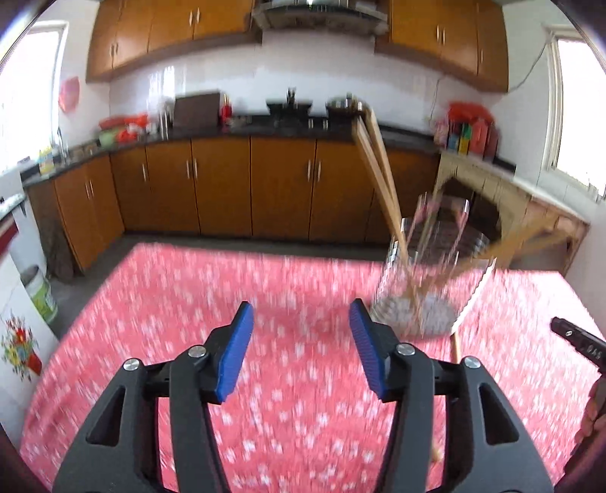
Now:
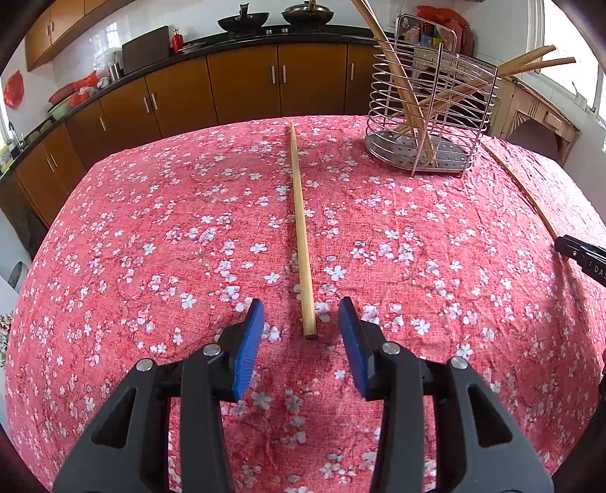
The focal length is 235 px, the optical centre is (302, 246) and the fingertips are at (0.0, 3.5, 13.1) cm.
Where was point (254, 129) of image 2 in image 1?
[284, 273]
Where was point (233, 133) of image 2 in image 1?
[267, 274]
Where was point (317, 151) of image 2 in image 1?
[331, 313]
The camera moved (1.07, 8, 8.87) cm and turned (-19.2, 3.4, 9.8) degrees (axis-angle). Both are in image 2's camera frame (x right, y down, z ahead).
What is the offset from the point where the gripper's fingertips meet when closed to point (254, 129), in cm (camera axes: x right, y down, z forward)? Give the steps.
Same point in image 1: (284, 273)
Lens distortion: too large to triangulate
Depth ≈ 28.2 cm
Right of the camera ≈ -6.4 cm
Down from the camera ≈ -15.7 cm
From the fingertips = (right, down, depth) − fingertips = (-6.4, -15.7, 28.2) − (0.0, 3.5, 13.1) = (-6.4, -19.2, 15.1) cm
Between the fingers? no
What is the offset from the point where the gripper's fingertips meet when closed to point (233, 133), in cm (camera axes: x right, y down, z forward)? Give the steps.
Same point in image 1: (267, 274)
Lens distortion: too large to triangulate
Depth ≈ 27.6 cm
Right of the camera ≈ -9.1 cm
Down from the camera ≈ -15.0 cm
From the fingertips = (right, down, depth) − fingertips = (-9.1, -15.0, 27.6) − (0.0, 3.5, 13.1) = (-9.1, -18.5, 14.5) cm
Between the fingers? no
